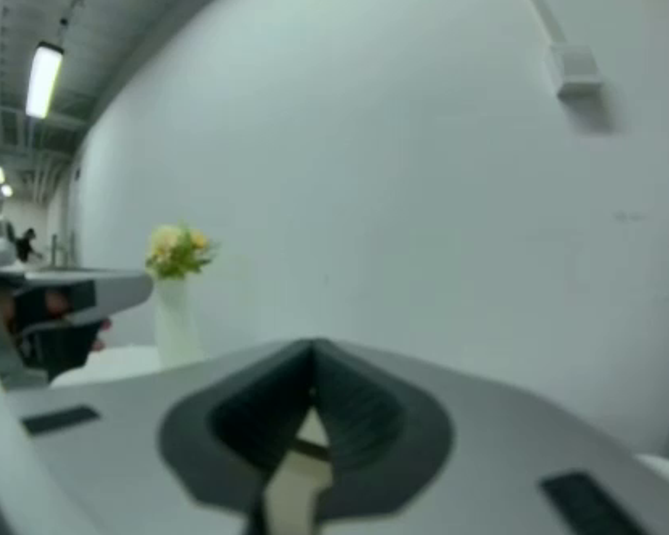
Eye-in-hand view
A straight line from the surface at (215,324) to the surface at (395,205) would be 62.6 centimetres long.
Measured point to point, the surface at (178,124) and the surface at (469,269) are 106.2 centimetres apart.
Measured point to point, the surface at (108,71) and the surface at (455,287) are 306.9 centimetres apart.
